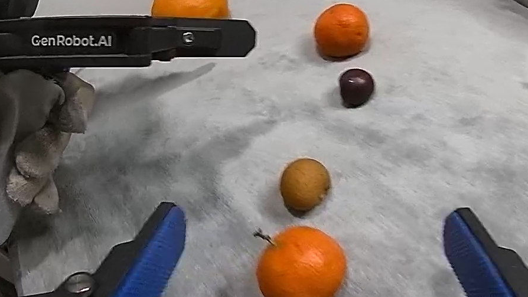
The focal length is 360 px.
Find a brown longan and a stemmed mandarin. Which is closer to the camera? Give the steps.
Brown longan: pixel (305, 183), depth ≈ 16.5 cm
Stemmed mandarin: pixel (300, 268), depth ≈ 12.6 cm
Compare the depths: 12.6 < 16.5
Answer: stemmed mandarin
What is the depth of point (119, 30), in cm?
11.8
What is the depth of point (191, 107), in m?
0.242
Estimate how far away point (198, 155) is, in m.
0.211
